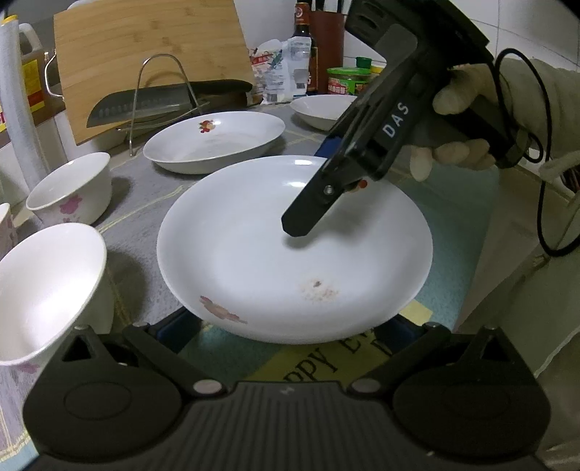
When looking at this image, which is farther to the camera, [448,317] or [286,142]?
[286,142]

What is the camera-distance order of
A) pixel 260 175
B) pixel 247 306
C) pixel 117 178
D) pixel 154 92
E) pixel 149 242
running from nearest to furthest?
pixel 247 306, pixel 149 242, pixel 260 175, pixel 117 178, pixel 154 92

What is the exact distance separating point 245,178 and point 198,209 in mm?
54

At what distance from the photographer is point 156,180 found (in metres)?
0.289

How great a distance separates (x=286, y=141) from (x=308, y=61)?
11.21 inches

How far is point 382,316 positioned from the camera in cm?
11.2

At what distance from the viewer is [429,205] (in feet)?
0.768

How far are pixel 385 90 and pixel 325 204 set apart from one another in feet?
0.230

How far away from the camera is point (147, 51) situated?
1.022 ft

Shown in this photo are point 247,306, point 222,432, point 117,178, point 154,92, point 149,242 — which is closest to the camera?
point 222,432

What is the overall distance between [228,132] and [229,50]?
0.655 ft

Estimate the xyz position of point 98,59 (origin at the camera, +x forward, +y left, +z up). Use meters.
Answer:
(0.261, 0.286, 0.274)

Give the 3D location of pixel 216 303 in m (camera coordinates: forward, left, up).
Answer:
(0.138, 0.037, -0.034)

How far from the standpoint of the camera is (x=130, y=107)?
320mm

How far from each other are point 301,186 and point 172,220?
0.379ft

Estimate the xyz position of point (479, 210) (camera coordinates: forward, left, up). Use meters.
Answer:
(0.231, -0.204, 0.031)

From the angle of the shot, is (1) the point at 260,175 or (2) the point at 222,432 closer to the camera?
(2) the point at 222,432

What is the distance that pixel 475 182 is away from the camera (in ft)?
0.920

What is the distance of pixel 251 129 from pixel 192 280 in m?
0.279

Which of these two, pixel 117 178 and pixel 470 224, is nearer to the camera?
pixel 470 224

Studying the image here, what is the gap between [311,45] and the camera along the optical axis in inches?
19.01

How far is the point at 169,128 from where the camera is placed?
0.335m

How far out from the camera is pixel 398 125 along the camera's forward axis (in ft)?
0.379
